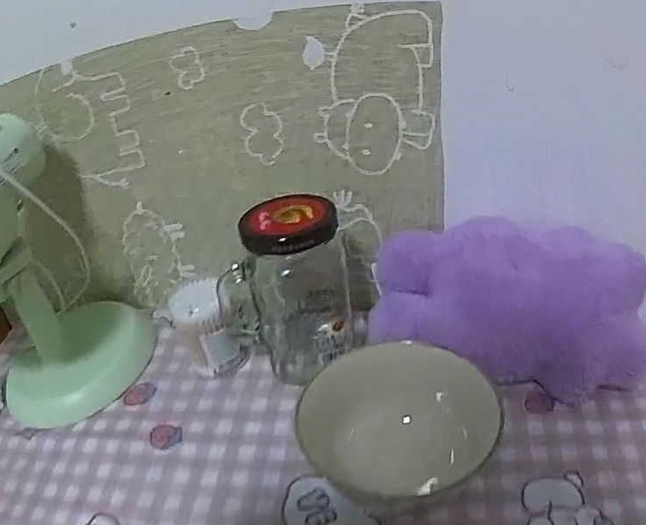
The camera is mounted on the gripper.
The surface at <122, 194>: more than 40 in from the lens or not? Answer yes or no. no
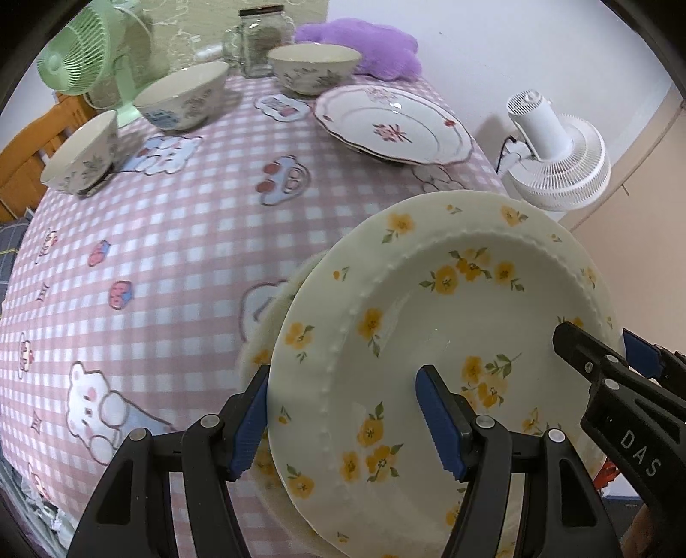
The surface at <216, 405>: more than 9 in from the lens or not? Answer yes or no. no
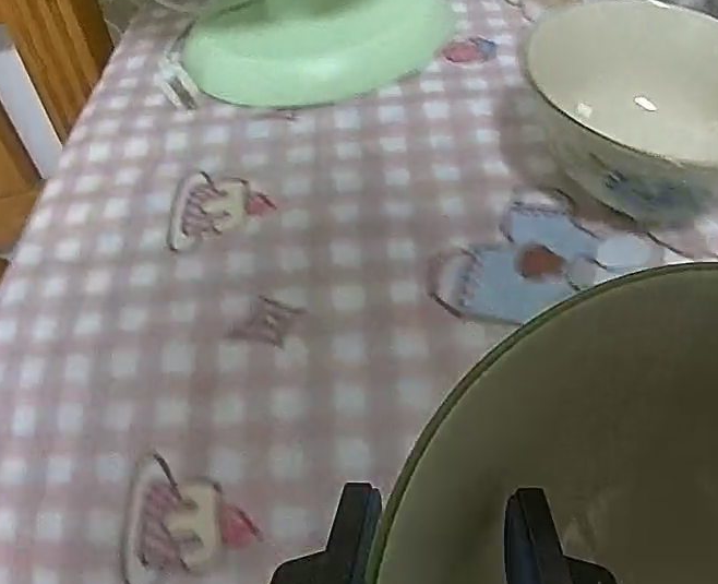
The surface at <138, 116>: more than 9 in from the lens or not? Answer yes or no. yes
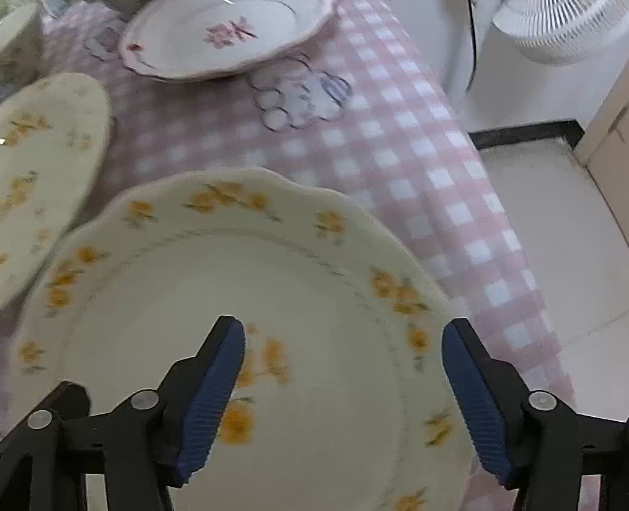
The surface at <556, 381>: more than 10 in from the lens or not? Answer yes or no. no
